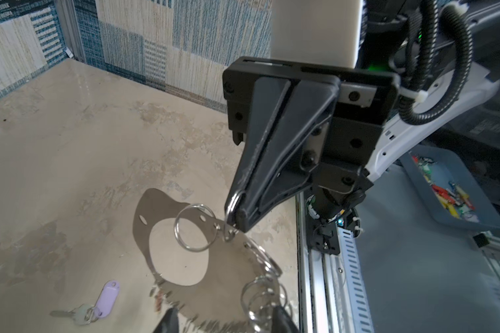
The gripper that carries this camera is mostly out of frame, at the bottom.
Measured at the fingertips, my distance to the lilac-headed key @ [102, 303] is 30.1 cm.
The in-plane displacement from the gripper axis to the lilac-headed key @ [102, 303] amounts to 17.7 cm to the left and 19.1 cm down.
